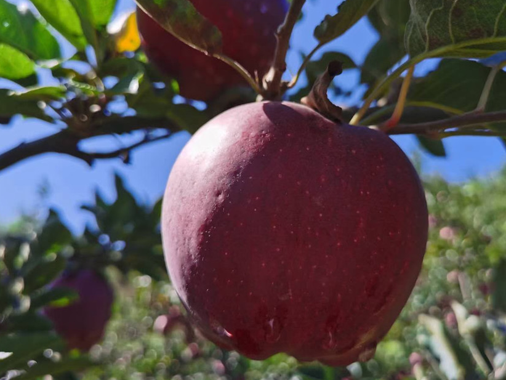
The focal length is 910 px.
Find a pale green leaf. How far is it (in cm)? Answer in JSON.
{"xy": [170, 12], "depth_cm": 30.3}
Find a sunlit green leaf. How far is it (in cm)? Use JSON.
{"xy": [52, 8], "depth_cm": 38.4}
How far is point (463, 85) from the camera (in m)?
0.36
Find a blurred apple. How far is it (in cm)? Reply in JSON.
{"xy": [222, 6], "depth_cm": 36.6}
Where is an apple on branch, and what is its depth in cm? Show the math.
Pixel: (292, 231)
Edge pixels: (194, 135), (391, 324)
Size in pixels = √((391 - 194)² + (324 - 135)²) = 273 px
Actual size ≈ 8.5 cm
Depth = focal length × actual size / size in pixels = 910 × 8.5 / 273 = 28.3 cm
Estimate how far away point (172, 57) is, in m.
0.38
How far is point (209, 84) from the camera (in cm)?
38.4
